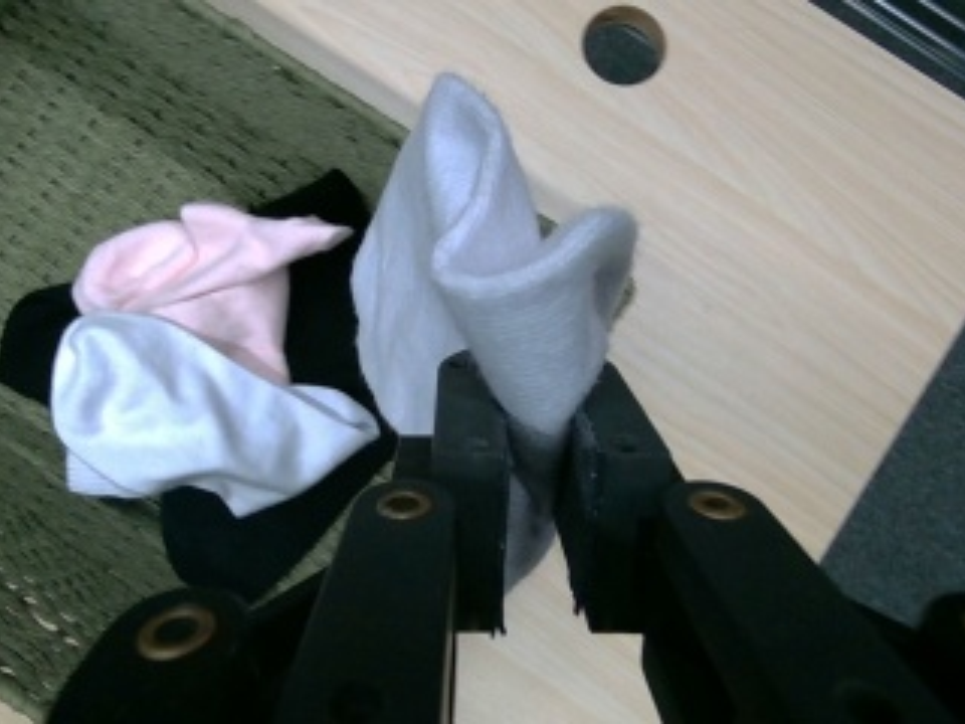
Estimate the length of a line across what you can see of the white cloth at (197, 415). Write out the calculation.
True span ≈ 14.9 cm
Edge pixels: (53, 396), (373, 439)
Span in pixels = √((373 − 53)² + (439 − 396)²) = 323 px
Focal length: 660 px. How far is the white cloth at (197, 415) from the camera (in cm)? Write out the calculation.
Distance = focal length × true span / span in pixels = 660 × 14.9 / 323 = 30.4 cm
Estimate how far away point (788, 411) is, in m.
0.364
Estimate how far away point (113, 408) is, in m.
0.302
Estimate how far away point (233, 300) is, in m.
0.326
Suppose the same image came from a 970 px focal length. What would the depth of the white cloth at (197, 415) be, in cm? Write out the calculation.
Distance = focal length × true span / span in pixels = 970 × 14.9 / 323 = 44.7 cm
